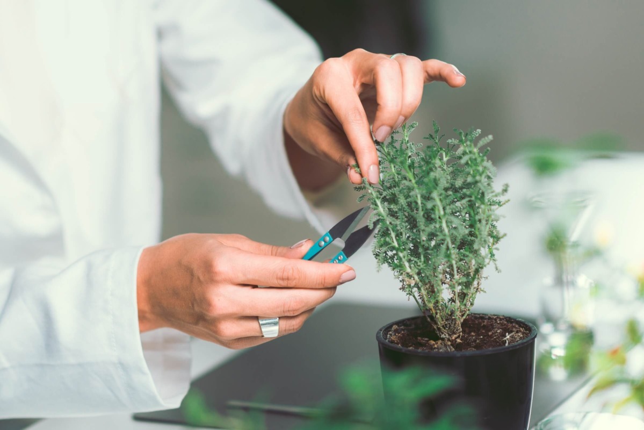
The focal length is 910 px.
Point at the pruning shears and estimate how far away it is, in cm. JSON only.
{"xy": [345, 236], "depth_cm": 63.9}
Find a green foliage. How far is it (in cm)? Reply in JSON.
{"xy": [437, 220], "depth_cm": 56.3}
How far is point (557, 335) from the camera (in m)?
0.860
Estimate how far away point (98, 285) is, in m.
0.703
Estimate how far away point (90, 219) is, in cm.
97.4
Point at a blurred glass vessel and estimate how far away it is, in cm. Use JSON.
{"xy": [565, 287], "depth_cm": 87.1}
